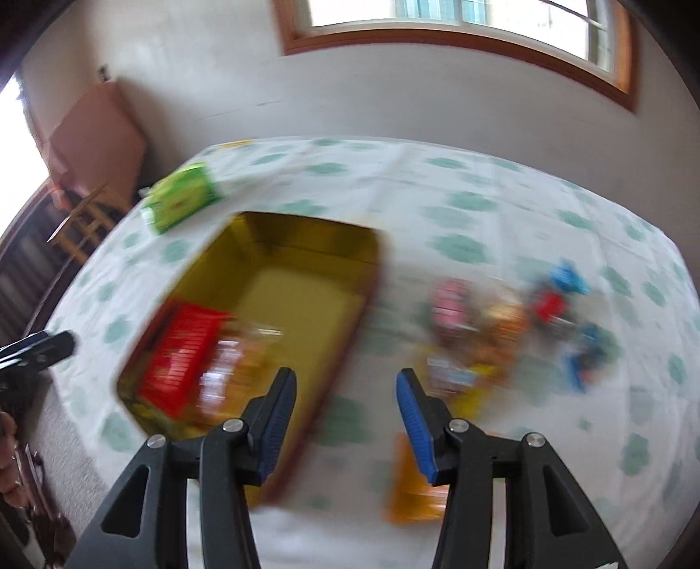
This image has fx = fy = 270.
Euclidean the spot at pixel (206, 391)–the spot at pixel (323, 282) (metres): 0.150
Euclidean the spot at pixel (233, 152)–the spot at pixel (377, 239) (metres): 0.543
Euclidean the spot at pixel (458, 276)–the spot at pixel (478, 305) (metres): 0.038
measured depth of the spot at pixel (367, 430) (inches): 7.1
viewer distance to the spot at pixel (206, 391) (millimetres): 188
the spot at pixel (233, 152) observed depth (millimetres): 547
